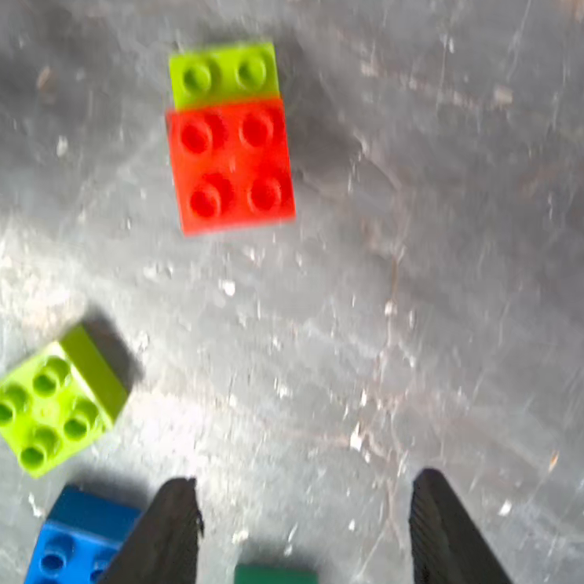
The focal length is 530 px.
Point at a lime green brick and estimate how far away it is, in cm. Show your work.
Location: (56, 403)
Endpoints: (26, 361), (87, 446)
Apparent size = √((87 − 26)² + (446 − 361)²) = 105 px
Physical size ≈ 3.1 cm
Depth = focal length × physical size ÷ apparent size = 530 × 3.1 ÷ 105 = 15.6 cm
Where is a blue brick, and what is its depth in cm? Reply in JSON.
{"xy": [87, 524], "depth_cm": 18.0}
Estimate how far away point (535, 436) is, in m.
0.20
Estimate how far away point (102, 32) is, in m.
0.17
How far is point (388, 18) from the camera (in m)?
0.18
